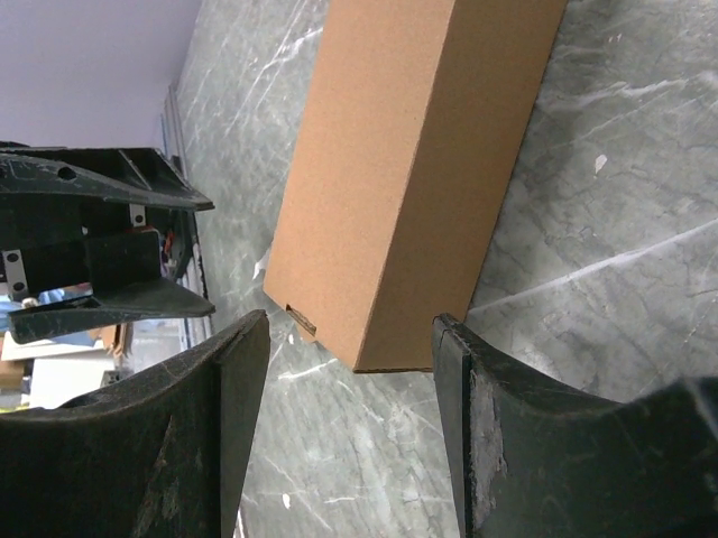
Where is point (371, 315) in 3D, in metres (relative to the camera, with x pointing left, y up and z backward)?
(-0.002, -0.018, -0.157)

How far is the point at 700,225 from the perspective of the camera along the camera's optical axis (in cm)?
12.3

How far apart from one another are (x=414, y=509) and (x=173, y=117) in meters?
0.702

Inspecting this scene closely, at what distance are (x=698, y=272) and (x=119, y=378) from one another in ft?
3.197

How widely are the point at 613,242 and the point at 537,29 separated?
83 millimetres

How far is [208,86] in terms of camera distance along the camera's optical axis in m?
0.562

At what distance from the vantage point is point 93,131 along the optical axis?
30.35 inches

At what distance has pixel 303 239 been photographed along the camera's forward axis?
0.201 m

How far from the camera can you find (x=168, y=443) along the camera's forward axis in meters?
0.072

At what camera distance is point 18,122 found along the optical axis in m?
0.717

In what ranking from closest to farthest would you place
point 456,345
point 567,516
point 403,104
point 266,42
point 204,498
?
point 567,516 < point 204,498 < point 456,345 < point 403,104 < point 266,42

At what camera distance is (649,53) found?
140 millimetres

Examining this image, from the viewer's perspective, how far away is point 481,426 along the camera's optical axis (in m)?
0.089

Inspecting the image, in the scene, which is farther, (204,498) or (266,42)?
(266,42)

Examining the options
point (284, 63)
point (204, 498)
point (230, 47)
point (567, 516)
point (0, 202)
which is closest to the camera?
point (567, 516)

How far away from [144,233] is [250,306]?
101mm

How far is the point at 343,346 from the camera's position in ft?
0.546

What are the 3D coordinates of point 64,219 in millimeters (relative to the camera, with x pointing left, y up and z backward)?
(200, 31, -289)

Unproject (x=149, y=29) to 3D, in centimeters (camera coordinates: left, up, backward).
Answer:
(33.8, 36.7, -67.7)

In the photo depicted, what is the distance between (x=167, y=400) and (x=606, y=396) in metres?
0.129

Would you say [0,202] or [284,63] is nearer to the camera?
[0,202]
